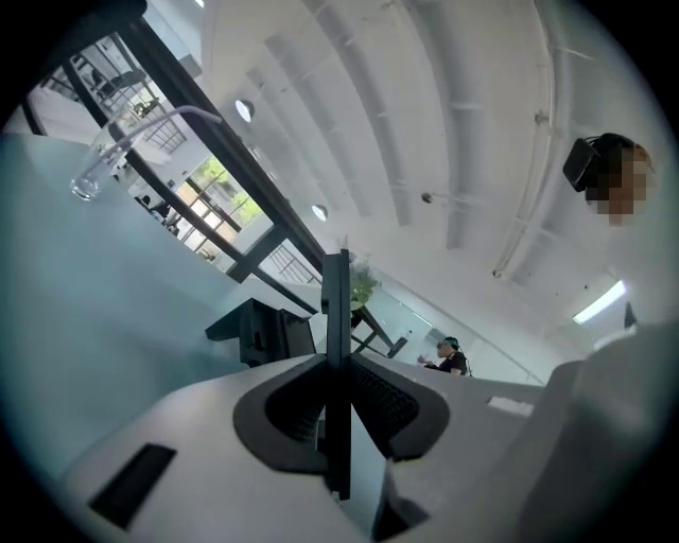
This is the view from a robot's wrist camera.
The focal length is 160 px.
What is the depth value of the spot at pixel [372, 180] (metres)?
Roughly 3.9 metres.
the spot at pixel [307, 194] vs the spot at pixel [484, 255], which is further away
The spot at pixel [307, 194].
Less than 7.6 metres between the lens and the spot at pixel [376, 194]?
Yes.
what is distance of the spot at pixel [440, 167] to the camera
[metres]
Roughly 2.3 metres.
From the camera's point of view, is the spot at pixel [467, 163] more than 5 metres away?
No.
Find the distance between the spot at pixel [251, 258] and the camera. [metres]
Roughly 0.5 metres.
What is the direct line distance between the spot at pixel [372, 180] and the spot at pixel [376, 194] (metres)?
Roughly 0.4 metres.
